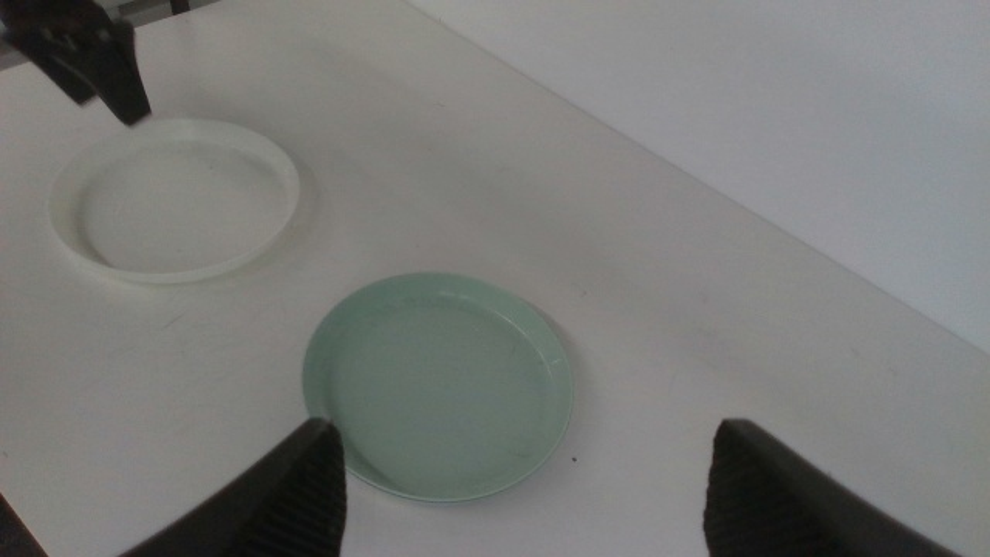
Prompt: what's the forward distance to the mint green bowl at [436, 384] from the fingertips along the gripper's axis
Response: About 34cm.

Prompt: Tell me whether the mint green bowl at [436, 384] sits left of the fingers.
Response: Yes.

